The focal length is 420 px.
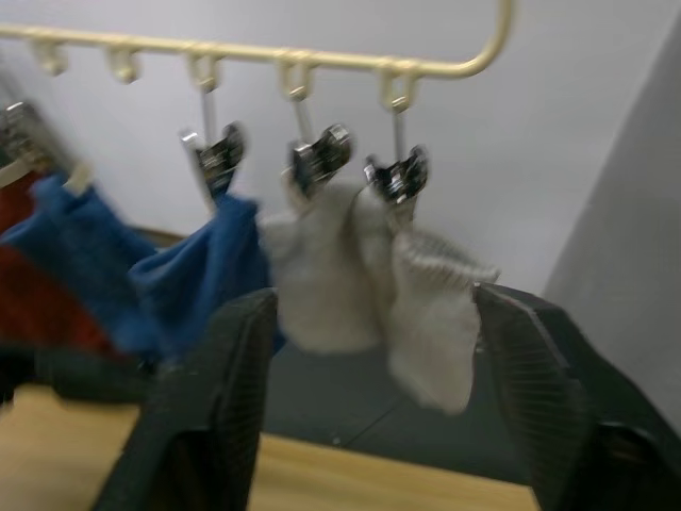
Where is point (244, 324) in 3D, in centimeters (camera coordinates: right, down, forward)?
(-1.9, 1.3, 7.8)

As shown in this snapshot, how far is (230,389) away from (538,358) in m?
0.053

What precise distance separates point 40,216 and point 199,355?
22.5cm

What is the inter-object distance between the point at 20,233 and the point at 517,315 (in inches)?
10.57

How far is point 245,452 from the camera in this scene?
0.234 feet

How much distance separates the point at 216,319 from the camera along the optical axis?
0.082m

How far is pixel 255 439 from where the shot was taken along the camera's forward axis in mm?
79

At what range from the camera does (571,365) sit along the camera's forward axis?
0.219 feet

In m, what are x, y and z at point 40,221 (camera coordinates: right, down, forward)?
(-0.175, -0.019, 0.234)

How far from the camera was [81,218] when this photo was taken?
0.237 metres

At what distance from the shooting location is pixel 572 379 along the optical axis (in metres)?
0.065

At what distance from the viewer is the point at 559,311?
0.079 metres

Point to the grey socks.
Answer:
(426, 309)

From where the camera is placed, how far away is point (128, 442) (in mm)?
60
